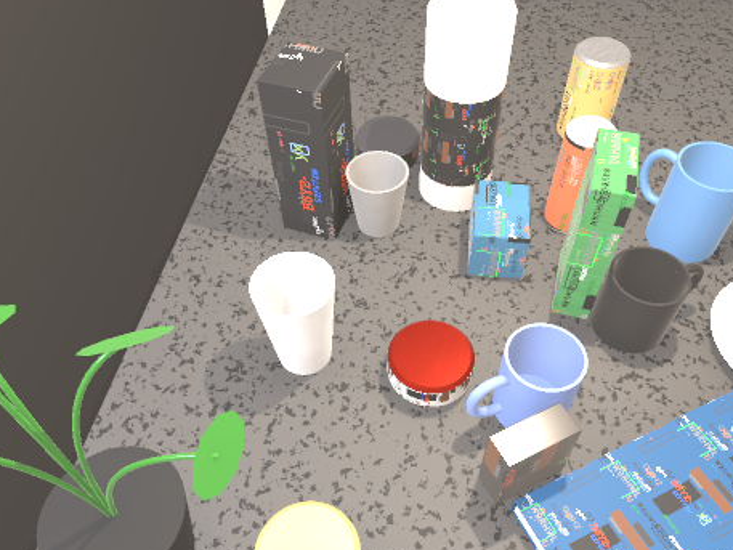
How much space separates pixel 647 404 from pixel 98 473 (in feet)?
1.623

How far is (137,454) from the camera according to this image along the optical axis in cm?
50.0

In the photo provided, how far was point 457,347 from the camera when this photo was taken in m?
0.629

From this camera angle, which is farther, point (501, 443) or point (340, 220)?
point (340, 220)

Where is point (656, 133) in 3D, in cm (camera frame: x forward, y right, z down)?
(88.1, 39.1, -19.0)

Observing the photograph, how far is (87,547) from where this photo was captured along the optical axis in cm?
45.5

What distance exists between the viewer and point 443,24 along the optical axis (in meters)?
0.628

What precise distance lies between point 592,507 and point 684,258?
1.093 feet

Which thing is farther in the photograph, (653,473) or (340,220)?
(340,220)

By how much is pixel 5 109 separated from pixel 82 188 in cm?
14.0

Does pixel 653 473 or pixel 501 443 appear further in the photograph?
pixel 653 473

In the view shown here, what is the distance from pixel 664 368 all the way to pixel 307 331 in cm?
36.1

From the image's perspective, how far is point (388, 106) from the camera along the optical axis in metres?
0.938

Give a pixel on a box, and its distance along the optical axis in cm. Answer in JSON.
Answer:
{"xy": [310, 137], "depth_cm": 66.3}

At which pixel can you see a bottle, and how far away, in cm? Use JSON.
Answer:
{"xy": [465, 71], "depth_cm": 65.2}

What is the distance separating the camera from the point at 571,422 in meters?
0.523

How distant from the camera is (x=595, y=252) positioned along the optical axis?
612mm

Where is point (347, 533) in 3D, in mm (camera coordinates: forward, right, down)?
(443, -13, 180)

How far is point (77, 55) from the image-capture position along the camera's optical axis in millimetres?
685
